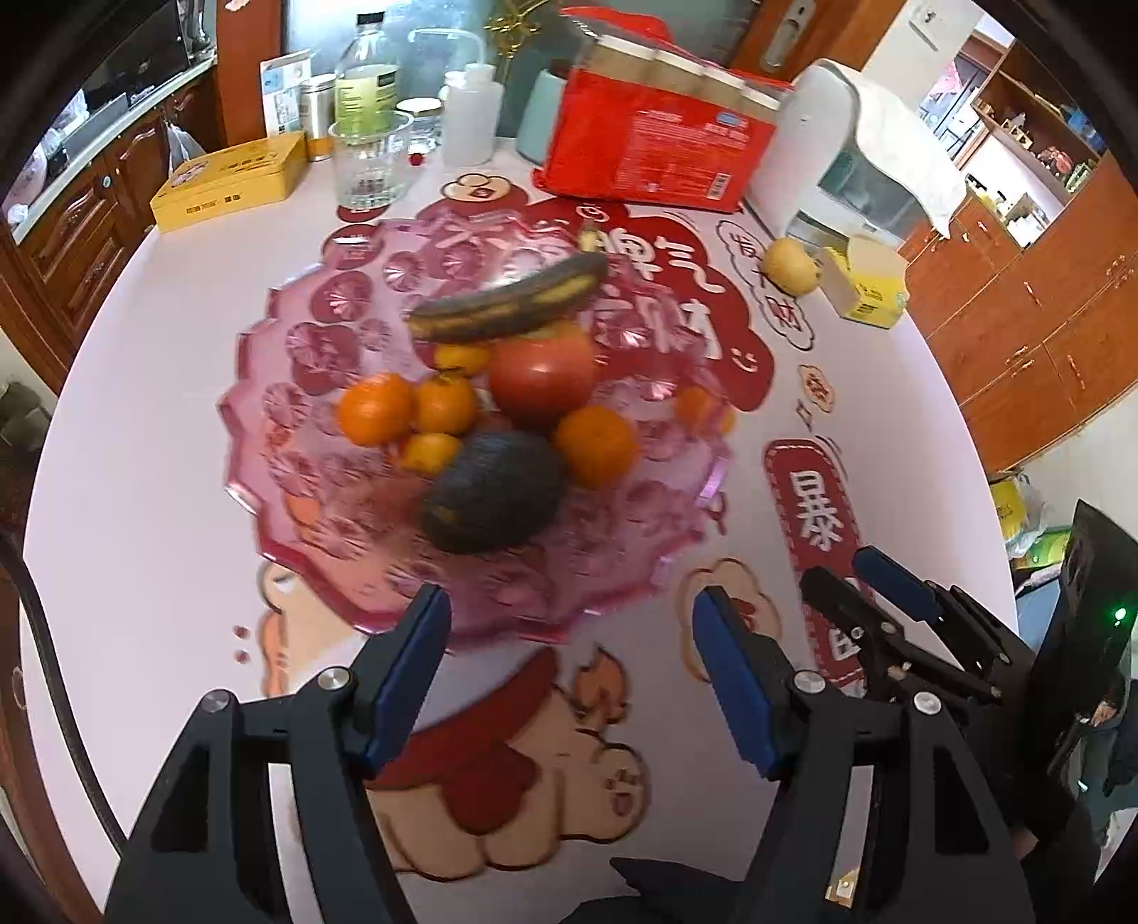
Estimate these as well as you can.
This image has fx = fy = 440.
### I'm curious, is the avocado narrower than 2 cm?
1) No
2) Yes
1) No

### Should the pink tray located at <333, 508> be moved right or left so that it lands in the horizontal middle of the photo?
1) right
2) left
1) right

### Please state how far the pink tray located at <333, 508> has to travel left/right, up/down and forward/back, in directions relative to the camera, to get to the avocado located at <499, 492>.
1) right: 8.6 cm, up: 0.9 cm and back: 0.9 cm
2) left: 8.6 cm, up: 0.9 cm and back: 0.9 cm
1) right: 8.6 cm, up: 0.9 cm and back: 0.9 cm

